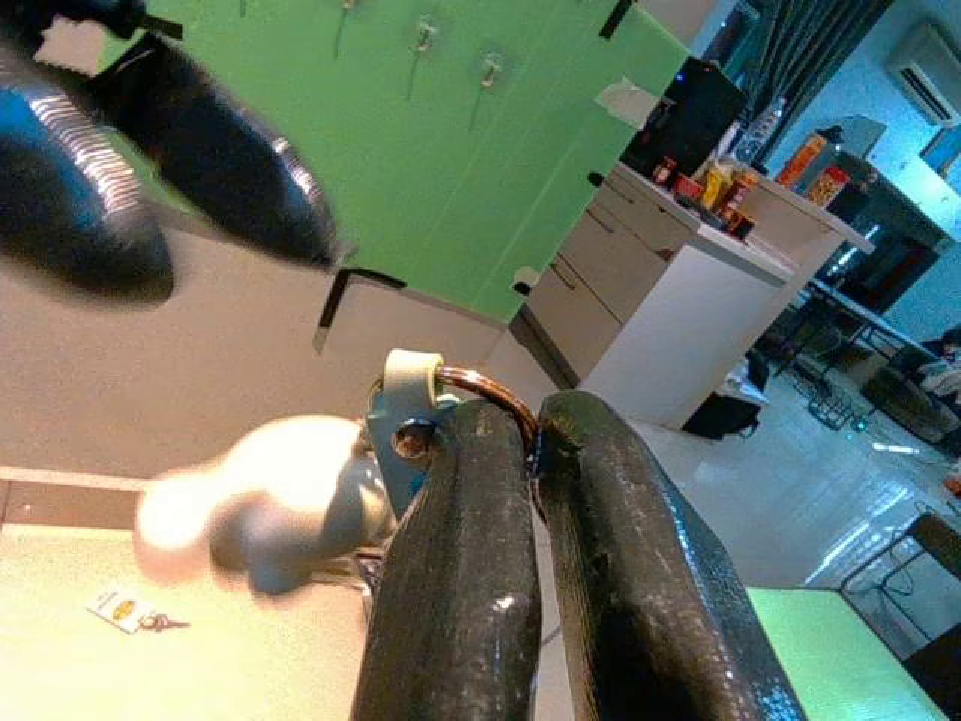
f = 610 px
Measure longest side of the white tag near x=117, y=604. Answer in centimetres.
7.0 cm

